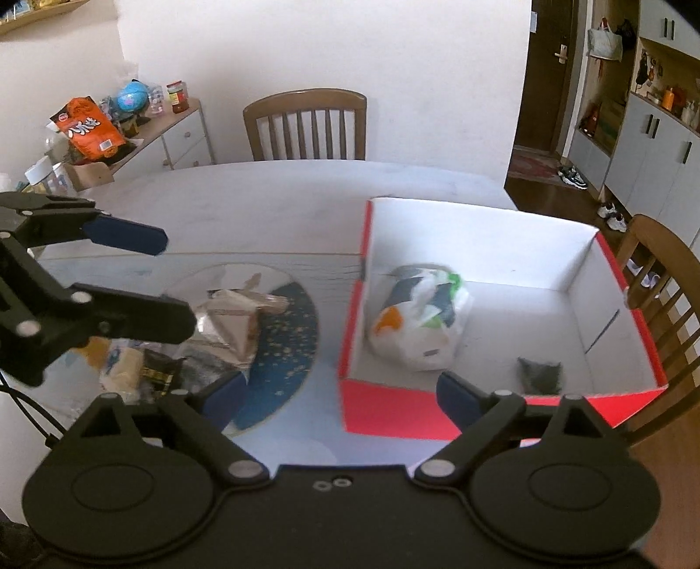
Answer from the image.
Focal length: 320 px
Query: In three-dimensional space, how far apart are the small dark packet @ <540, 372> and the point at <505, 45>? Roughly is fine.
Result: about 1117 millimetres
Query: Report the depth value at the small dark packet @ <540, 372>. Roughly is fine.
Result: about 270 millimetres
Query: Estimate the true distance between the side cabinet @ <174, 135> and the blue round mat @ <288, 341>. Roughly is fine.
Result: about 1033 millimetres
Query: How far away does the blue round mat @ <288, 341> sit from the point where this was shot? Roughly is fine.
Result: about 344 millimetres
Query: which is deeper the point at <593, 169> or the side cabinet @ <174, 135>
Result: the point at <593, 169>
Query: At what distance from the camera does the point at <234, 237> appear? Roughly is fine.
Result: about 469 millimetres
